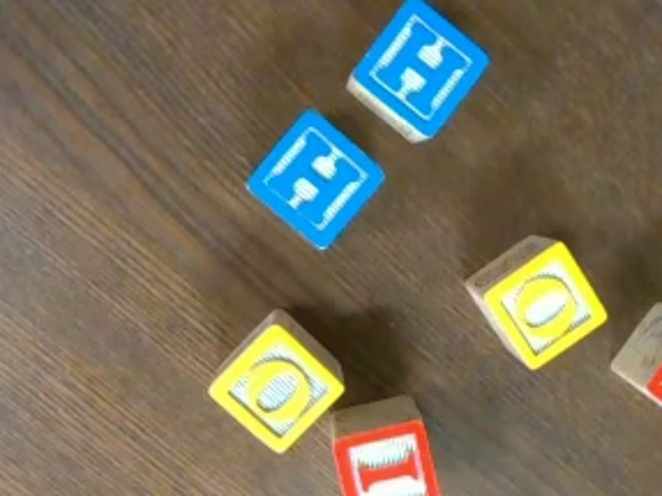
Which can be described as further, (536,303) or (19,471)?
(19,471)

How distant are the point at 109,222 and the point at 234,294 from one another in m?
0.046

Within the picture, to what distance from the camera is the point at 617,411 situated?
0.262 meters

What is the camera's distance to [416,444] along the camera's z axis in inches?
9.10

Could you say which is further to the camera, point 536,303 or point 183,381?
point 183,381

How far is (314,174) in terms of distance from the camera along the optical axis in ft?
0.738

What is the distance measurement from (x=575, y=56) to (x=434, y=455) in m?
0.147

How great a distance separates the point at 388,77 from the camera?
0.731 ft

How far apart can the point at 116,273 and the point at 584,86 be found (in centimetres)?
17.0

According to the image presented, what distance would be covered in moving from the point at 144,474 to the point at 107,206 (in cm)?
9.2

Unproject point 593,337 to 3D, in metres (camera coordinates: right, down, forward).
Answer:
(0.095, 0.032, 0.260)

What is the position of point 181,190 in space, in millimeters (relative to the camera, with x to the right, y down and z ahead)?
(-48, -18, 255)

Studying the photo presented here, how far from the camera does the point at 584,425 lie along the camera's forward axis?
263 millimetres

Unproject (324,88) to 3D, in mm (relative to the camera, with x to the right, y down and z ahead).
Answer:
(-1, -52, 253)

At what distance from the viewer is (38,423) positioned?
0.259 meters

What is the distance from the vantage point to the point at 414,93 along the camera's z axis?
22.3 centimetres

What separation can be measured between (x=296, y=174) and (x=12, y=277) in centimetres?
10.4

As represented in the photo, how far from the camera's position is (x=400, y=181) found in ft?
0.838

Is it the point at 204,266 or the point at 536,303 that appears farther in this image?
the point at 204,266

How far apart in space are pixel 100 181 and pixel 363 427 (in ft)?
0.383

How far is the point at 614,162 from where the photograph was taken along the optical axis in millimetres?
256
